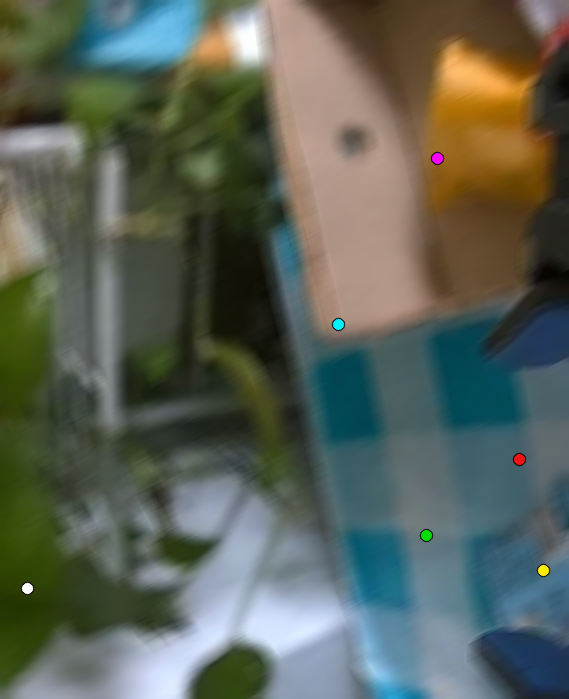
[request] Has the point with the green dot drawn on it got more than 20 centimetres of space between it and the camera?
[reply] Yes.
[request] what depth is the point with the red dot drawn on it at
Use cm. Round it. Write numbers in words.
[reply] Thirty-two centimetres.
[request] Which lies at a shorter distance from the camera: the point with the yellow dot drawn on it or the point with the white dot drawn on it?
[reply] The point with the white dot drawn on it.
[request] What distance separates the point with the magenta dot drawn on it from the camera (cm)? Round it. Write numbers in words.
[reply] Twenty-eight centimetres.
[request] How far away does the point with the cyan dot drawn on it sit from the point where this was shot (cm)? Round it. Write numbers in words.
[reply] Twenty-nine centimetres.
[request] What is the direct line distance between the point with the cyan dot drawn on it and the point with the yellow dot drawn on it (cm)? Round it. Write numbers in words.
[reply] Fourteen centimetres.
